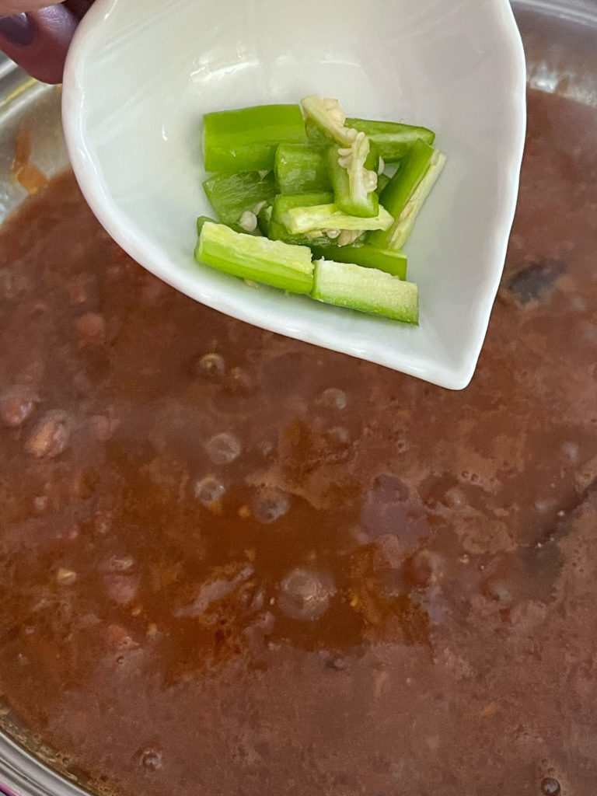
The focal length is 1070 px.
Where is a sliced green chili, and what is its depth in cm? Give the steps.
Position in the image: (249, 136)
Edges: (203, 151), (303, 121)
Apparent size = sqrt((303 - 203)^2 + (151 - 121)^2) = 104 px
True size ≈ 2.1 cm
Depth = focal length * true size / apparent size = 1070 * 2.1 / 104 = 21.6 cm
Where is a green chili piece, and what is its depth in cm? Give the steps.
Position in the image: (256, 258)
Edges: (198, 241), (312, 275)
Apparent size = sqrt((312 - 198)^2 + (275 - 241)^2) = 119 px
True size ≈ 2.3 cm
Depth = focal length * true size / apparent size = 1070 * 2.3 / 119 = 20.7 cm
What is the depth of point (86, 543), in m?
0.23
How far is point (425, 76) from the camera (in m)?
0.23
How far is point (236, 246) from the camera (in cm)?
20.5
